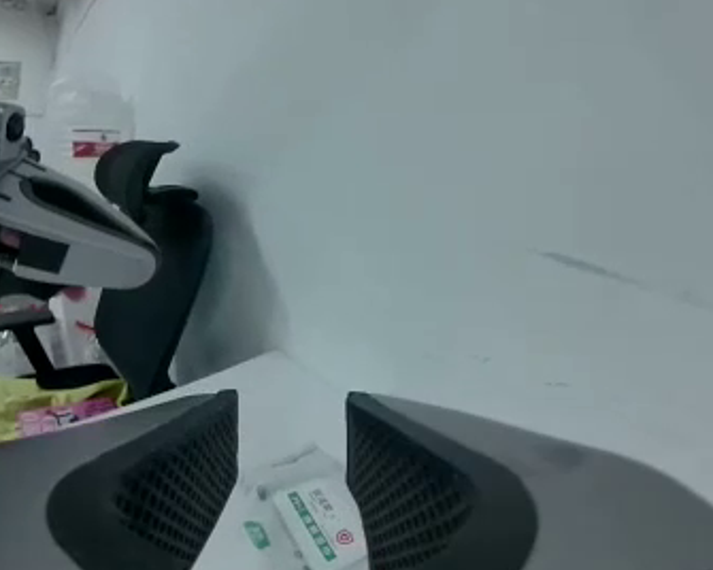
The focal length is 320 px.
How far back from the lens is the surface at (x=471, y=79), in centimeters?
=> 33
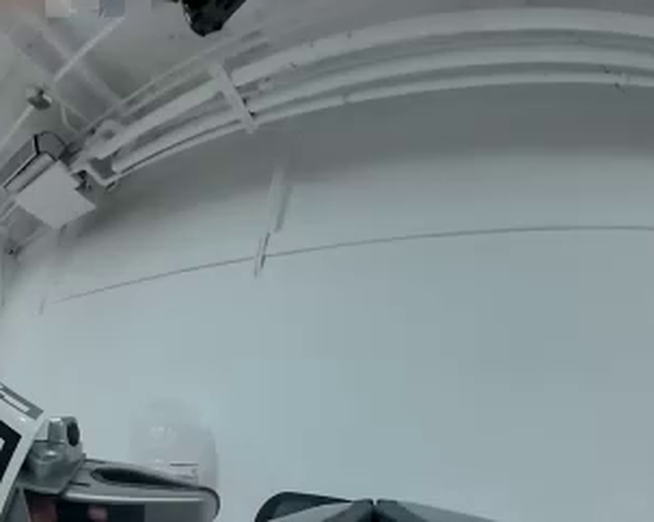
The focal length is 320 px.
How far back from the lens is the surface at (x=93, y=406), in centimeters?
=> 174
